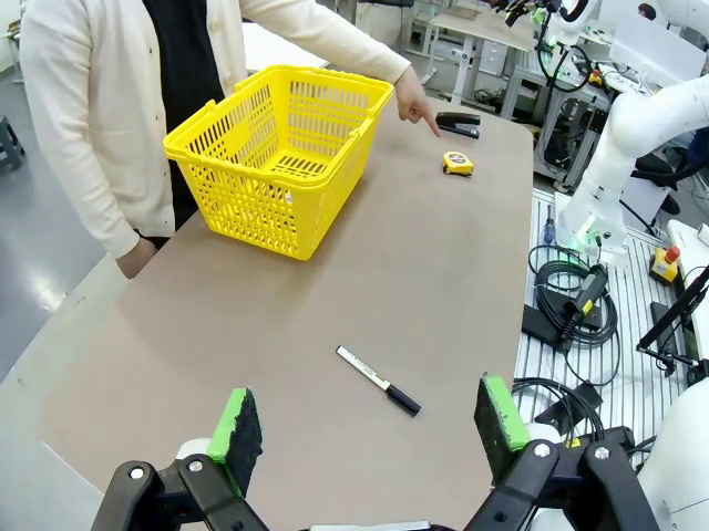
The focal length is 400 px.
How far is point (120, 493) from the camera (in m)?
0.078
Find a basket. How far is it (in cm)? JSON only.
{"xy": [271, 157], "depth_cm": 79.7}
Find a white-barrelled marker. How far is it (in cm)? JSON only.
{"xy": [404, 403], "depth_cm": 48.4}
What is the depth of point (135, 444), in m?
0.421
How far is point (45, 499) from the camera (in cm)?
98.7
